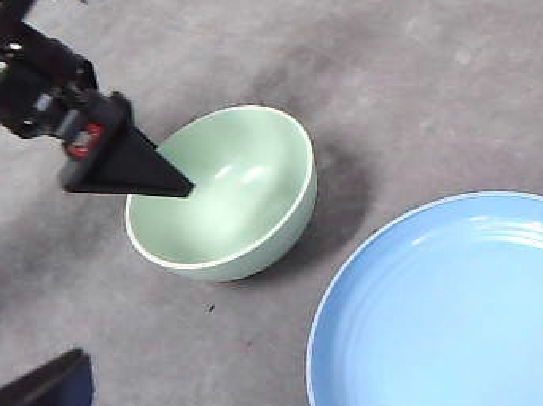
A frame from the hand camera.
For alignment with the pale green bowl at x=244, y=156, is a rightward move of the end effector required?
No.
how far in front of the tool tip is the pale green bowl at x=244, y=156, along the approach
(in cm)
41.2 cm.
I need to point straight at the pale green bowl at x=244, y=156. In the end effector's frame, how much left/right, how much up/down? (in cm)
Left: 8.4 cm and down: 9.5 cm.
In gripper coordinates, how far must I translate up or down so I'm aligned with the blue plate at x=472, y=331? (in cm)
Down: 15.1 cm.
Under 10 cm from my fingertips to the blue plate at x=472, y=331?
No.
